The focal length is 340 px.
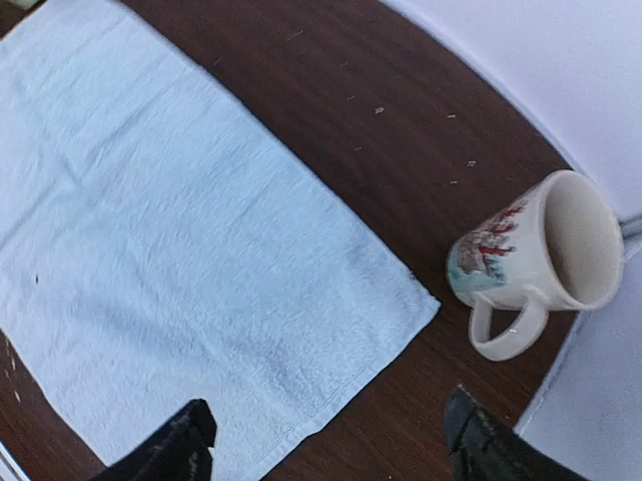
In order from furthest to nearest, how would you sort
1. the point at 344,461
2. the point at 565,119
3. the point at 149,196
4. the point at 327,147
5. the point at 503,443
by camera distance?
the point at 565,119, the point at 327,147, the point at 149,196, the point at 344,461, the point at 503,443

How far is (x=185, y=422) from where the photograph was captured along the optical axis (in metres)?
0.076

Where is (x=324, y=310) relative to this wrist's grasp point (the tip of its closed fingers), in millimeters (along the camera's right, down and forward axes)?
(-3, 4, 183)

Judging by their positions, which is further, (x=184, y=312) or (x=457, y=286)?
(x=457, y=286)

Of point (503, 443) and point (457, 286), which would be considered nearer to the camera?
point (503, 443)

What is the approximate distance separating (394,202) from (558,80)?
0.282m

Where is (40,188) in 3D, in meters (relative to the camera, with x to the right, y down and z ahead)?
(-0.287, -0.050, 0.255)

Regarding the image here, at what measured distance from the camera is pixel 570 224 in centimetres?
21.7

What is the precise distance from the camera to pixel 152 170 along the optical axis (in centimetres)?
27.8

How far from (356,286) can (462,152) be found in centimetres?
18.1

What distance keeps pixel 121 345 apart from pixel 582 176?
37.5 cm

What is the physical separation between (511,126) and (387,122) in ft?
0.534

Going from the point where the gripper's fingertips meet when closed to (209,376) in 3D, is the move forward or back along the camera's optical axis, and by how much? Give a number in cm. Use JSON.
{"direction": "forward", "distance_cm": 15.6}

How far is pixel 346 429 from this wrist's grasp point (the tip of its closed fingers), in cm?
19.5

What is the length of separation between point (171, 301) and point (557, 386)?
1.334ft

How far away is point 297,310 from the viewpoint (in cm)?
27.1

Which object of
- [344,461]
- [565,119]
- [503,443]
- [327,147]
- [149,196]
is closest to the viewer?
[503,443]

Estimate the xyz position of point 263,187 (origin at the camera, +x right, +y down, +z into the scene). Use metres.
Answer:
(-0.054, -0.044, 0.290)

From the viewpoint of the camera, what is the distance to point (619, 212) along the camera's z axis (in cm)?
36.6

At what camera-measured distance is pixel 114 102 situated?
11.23 inches

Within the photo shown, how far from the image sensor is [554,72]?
321 millimetres

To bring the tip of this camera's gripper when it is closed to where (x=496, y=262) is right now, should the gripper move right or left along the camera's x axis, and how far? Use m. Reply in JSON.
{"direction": "right", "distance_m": 0.116}

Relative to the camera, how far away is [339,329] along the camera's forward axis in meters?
0.273

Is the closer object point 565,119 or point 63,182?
point 63,182

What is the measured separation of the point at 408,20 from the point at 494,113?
0.532ft

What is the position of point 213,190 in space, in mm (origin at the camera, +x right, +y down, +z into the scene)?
(-98, -41, 282)

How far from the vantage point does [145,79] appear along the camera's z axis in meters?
0.296
